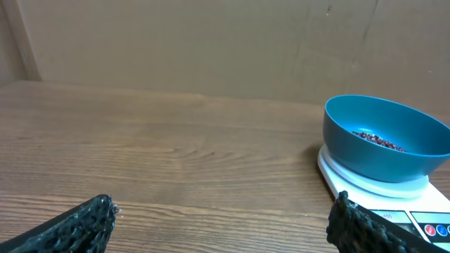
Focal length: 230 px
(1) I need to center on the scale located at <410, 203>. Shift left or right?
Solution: right
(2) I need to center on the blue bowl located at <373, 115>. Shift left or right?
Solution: right
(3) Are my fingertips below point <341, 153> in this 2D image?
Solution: yes
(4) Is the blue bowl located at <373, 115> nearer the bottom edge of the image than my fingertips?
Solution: no
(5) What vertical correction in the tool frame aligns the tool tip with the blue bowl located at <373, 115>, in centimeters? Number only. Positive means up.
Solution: -8.3
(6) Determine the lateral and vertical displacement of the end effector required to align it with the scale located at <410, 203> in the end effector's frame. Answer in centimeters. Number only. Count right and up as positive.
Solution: 24.2, -14.7
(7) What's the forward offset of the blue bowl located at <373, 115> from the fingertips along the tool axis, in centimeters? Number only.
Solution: 29.3
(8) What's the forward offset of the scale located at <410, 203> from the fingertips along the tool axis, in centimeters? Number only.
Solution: 15.1
